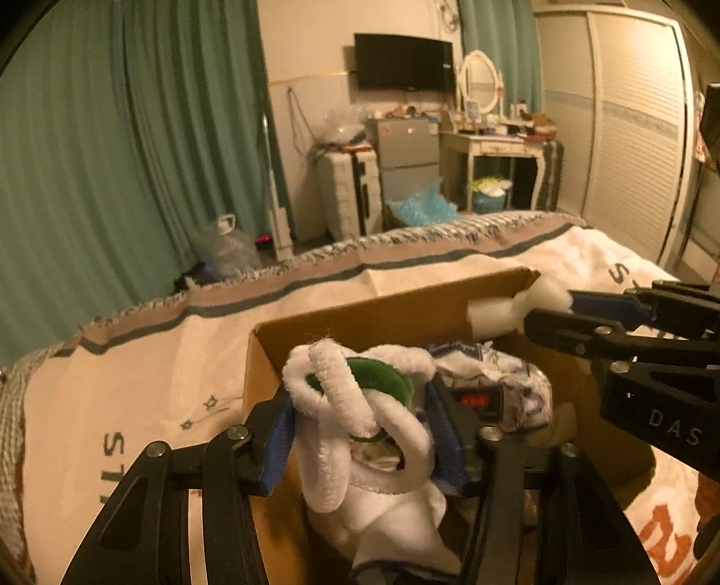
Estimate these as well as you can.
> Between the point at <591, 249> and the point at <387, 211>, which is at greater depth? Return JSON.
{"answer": "point at <387, 211>"}
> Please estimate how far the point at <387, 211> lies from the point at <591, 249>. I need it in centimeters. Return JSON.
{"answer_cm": 129.8}
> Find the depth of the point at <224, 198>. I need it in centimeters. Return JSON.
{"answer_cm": 171.1}
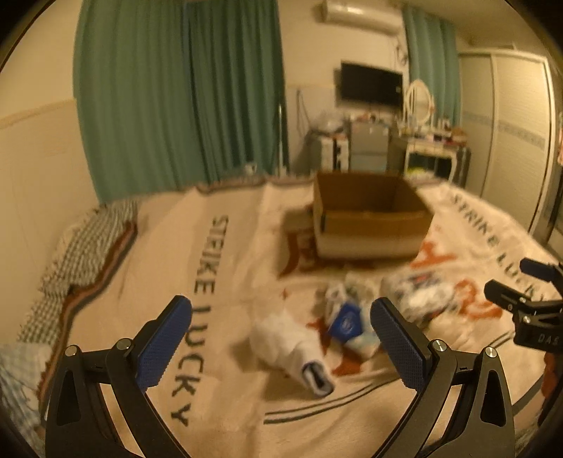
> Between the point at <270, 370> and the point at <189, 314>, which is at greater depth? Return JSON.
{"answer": "point at <270, 370>"}
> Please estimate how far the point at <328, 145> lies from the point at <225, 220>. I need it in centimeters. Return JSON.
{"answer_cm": 146.6}
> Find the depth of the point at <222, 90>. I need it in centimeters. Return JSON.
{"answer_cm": 175.1}
